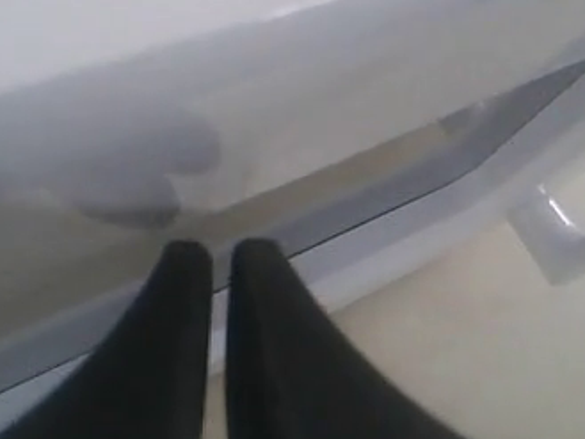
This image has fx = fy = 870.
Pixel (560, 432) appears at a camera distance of 37 centimeters.
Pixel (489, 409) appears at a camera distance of 36 centimeters.
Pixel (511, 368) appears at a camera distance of 37 centimeters.
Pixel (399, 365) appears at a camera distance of 36 centimeters.
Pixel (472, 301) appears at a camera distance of 38 centimeters.
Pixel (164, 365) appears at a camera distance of 9 centimeters.
